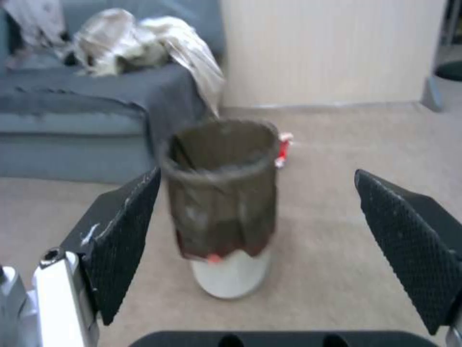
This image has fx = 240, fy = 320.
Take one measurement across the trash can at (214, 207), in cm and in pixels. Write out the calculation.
True size ≈ 20.6 cm
Edge pixels: (170, 206), (276, 210)
Size in the image = √((276 - 170)² + (210 - 206)²) = 106 px
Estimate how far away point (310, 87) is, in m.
1.360
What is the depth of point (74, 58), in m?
1.421
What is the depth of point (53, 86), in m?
0.930
